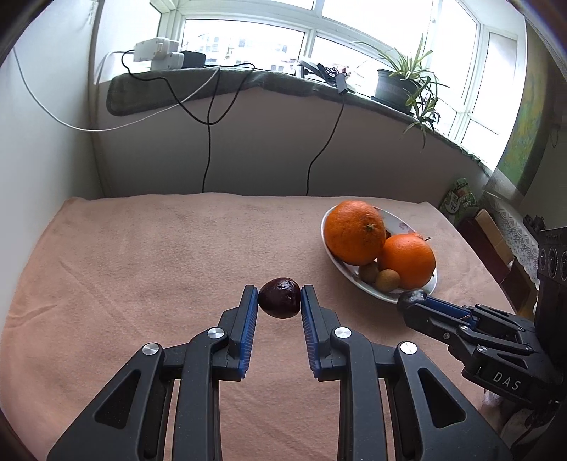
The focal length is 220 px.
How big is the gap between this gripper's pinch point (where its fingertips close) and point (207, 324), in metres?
0.09

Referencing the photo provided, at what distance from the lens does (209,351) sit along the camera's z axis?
6.8cm

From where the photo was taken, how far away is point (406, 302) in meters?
0.14

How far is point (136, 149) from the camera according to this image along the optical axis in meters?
0.35

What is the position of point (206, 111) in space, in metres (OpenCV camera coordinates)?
(-0.136, -0.235, 0.346)

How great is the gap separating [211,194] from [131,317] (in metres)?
0.22

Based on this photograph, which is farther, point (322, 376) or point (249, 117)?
point (249, 117)

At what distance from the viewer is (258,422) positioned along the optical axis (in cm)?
11.8

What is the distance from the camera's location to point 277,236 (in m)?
0.28

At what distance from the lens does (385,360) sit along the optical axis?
64 mm

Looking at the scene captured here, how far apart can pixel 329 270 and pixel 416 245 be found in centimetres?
10.9

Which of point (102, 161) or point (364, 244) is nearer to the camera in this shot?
point (364, 244)

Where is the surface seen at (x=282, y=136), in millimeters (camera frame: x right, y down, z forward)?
(7, -206, 419)

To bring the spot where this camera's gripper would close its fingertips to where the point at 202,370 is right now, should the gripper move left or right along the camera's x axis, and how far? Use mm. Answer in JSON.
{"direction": "left", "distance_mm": 25}

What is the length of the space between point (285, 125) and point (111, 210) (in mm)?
356

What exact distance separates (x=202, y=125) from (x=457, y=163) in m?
0.89

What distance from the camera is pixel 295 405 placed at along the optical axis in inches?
5.25

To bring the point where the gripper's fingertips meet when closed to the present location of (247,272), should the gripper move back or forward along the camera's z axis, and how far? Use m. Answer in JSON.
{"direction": "forward", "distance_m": 0.099}

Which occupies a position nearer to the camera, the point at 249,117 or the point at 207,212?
the point at 207,212

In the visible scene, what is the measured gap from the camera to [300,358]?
0.17 m

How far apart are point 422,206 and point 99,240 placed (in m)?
0.65

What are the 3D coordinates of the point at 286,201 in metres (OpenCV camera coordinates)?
(0.011, -0.055, 0.347)

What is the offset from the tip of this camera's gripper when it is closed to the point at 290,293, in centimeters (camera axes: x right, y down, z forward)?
(0.7, -0.4, -1.6)

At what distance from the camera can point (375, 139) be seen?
1.567 feet

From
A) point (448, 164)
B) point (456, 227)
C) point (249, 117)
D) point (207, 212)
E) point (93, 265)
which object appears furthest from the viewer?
point (456, 227)

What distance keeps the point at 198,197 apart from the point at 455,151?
86.0 cm

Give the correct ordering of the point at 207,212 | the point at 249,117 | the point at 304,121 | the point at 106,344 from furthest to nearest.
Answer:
the point at 304,121, the point at 249,117, the point at 207,212, the point at 106,344
